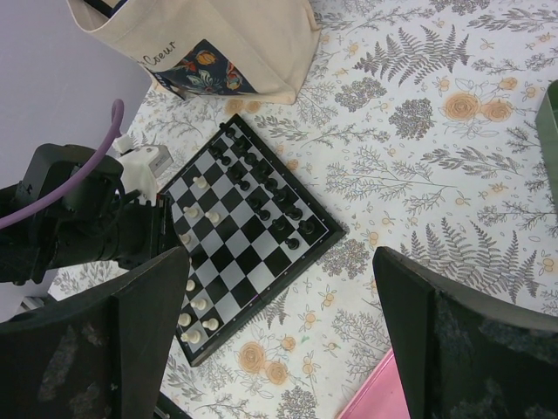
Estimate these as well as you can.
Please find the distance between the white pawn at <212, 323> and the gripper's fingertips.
14 inches

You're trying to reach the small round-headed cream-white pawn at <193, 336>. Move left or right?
left

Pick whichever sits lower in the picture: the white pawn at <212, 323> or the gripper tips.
the white pawn at <212, 323>

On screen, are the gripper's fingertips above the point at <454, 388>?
yes

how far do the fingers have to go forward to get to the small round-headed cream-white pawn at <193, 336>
4 inches

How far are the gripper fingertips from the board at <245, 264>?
13 inches

